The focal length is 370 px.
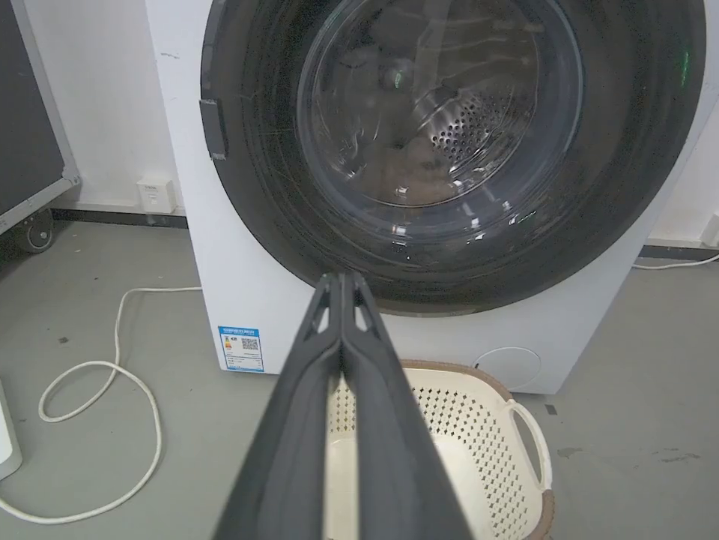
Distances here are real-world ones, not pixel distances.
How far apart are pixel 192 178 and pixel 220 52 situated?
16.1 centimetres

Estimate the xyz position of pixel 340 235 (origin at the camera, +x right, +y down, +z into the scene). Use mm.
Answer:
(-25, -44, 467)

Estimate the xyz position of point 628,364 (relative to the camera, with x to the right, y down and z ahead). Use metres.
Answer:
(0.563, 0.197, 0.772)

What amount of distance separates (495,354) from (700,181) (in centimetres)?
88.8

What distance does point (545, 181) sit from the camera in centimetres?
42.8

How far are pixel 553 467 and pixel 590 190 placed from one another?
0.453m

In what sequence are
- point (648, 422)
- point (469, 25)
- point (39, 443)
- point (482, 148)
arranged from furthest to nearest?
point (648, 422)
point (39, 443)
point (482, 148)
point (469, 25)

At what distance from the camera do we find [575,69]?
371 mm

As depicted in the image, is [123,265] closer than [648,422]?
No

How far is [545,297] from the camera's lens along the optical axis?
53.7 cm

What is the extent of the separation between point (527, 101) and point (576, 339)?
0.375m

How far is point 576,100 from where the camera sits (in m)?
0.385

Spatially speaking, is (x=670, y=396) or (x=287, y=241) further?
(x=670, y=396)

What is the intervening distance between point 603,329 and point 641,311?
0.157 metres

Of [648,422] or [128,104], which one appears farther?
[128,104]

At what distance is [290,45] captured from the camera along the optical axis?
1.188ft

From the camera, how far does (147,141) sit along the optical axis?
3.257 ft

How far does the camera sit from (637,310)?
3.008 feet

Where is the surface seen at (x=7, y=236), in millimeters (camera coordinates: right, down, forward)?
(-1001, -94, 970)

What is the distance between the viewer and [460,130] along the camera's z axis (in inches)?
17.48

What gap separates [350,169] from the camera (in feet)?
1.554

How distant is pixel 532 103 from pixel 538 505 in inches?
17.64

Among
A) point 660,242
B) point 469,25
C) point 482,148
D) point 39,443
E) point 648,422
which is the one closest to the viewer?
point 469,25
